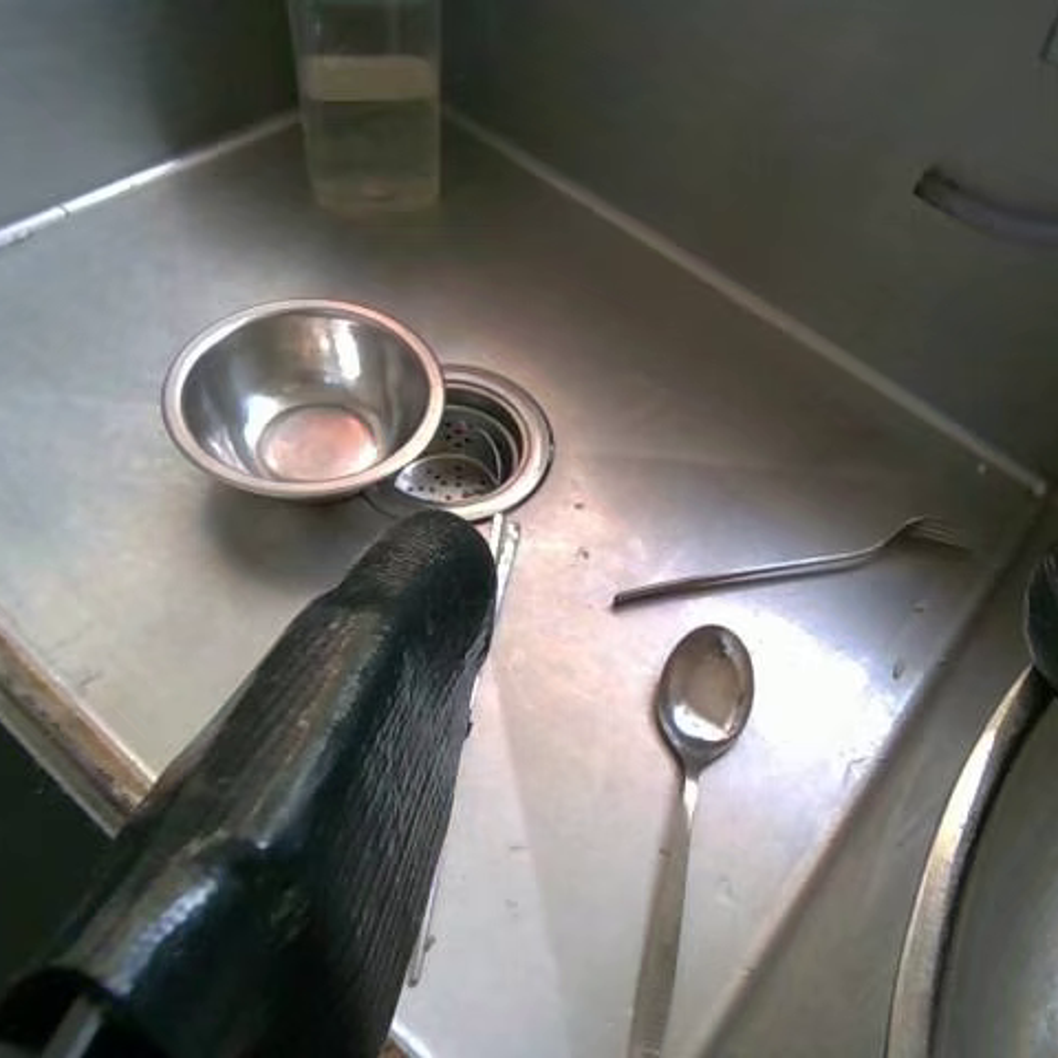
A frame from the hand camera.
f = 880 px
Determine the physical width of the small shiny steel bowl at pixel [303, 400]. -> 12.1 cm
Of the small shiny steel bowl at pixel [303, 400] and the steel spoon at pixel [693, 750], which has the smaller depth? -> The steel spoon
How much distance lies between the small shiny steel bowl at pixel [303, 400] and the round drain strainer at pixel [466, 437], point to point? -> 8.2 cm
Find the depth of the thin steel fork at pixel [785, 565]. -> 43.6 cm
